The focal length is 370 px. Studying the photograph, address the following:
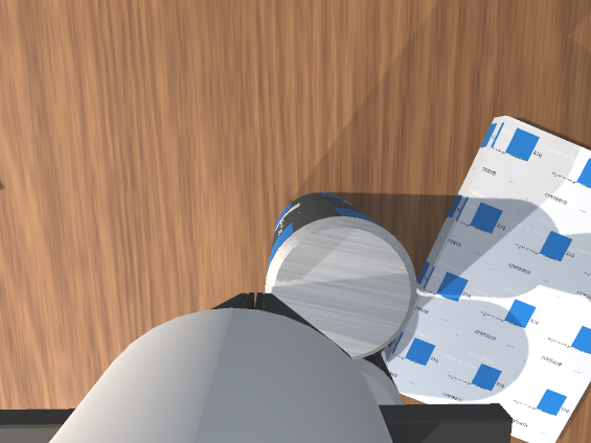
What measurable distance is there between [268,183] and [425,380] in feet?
0.619

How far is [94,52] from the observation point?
25.5cm

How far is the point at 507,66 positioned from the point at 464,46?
0.109 ft

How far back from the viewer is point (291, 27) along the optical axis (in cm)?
25.5

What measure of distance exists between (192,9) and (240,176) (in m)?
0.118

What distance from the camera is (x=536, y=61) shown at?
26.2 centimetres

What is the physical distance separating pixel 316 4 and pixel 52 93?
19.6 cm

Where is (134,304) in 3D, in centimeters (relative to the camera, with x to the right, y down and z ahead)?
(-12.5, 6.5, 28.6)

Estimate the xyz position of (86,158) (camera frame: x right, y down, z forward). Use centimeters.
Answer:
(-15.3, -4.6, 26.7)

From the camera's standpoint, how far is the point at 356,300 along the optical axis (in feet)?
0.525

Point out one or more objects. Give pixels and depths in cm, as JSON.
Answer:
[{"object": "can", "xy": [341, 273], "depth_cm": 15.8}, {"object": "book", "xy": [517, 284], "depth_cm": 27.3}]

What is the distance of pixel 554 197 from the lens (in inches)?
10.36

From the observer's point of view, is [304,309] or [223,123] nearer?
[304,309]

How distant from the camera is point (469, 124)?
10.58 inches

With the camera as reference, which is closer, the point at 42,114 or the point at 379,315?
the point at 379,315

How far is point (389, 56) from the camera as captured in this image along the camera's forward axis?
0.853ft

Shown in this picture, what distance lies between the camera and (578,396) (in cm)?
28.9
